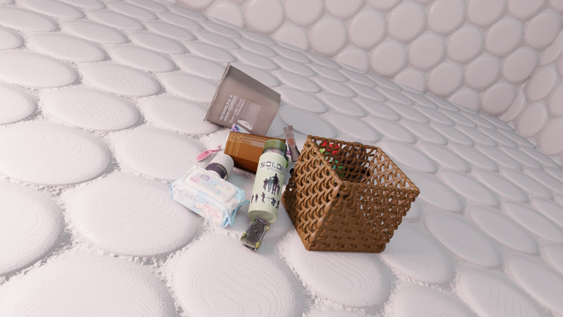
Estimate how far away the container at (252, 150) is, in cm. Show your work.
Edges: (226, 140), (262, 153)
True size across the view: about 11.5 cm
Size in pixels = sqrt((262 - 226)^2 + (153 - 140)^2) = 38 px
Focal length: about 400 px
Distance = focal length * true size / size in pixels = 400 * 11.5 / 38 = 121.1 cm
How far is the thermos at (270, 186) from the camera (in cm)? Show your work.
Edges: (277, 139), (261, 218)
True size across the view: about 21.5 cm
Size in pixels = sqrt((277 - 261)^2 + (218 - 139)^2) = 81 px
Distance = focal length * true size / size in pixels = 400 * 21.5 / 81 = 106.2 cm
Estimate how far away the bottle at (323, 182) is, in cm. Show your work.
Edges: (306, 178), (347, 181)
True size across the view: about 13.0 cm
Size in pixels = sqrt((347 - 306)^2 + (181 - 178)^2) = 41 px
Distance = focal length * true size / size in pixels = 400 * 13.0 / 41 = 126.8 cm
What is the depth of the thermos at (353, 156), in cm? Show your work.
Edges: (353, 141), (353, 168)
True size across the view: about 9.3 cm
Size in pixels = 168 - 141 = 27 px
Distance = focal length * true size / size in pixels = 400 * 9.3 / 27 = 137.8 cm
